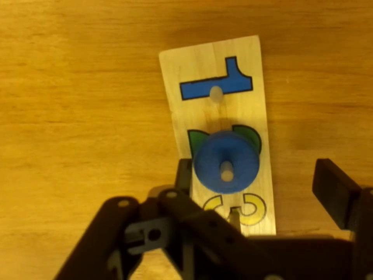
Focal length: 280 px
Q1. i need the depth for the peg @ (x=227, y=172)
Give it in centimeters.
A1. About 15.5 centimeters

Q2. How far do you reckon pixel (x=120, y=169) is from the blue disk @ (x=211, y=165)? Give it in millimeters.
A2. About 66 millimeters

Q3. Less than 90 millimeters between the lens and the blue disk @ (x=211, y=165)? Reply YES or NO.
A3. NO

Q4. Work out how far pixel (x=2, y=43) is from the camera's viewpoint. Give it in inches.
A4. About 6.7 inches

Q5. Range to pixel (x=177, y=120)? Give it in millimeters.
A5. About 173 millimeters

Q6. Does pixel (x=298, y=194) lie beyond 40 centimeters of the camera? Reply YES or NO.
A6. NO

